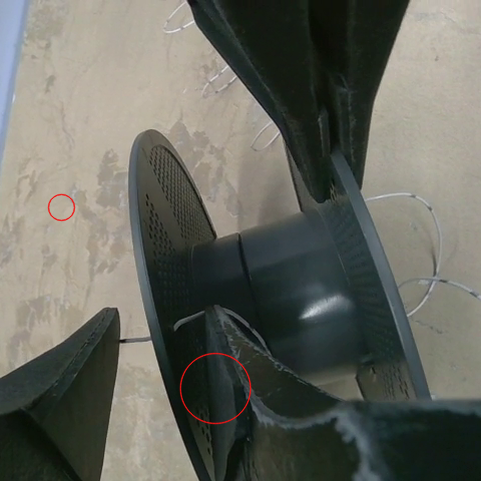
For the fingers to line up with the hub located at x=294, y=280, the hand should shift 5 cm right.
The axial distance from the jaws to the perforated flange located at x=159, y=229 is 3 cm.
